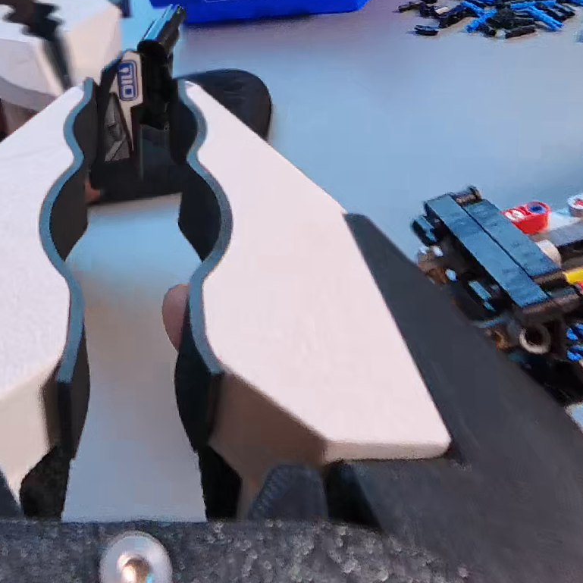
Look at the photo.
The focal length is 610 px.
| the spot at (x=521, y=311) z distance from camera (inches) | 7.1 |
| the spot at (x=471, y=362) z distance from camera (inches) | 3.3 |
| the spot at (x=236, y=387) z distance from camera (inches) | 2.9 |
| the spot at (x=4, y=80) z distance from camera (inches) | 5.9 |
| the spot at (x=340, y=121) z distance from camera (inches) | 14.2 |
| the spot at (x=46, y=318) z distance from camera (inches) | 2.9 |
